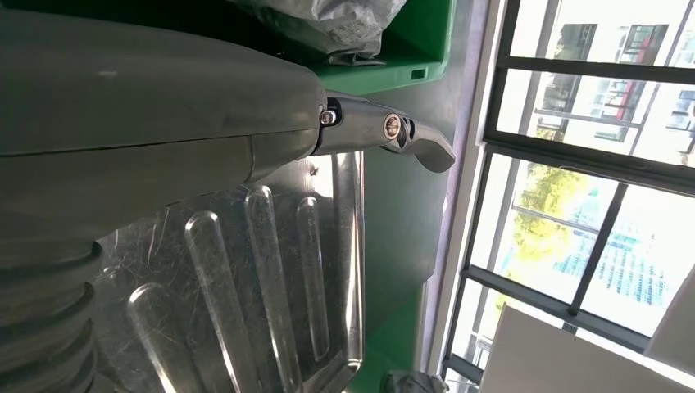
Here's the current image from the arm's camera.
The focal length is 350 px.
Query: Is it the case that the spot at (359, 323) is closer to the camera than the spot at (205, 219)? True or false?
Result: false
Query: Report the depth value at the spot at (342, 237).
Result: 347 mm
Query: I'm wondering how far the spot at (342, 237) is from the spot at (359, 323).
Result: 113 mm
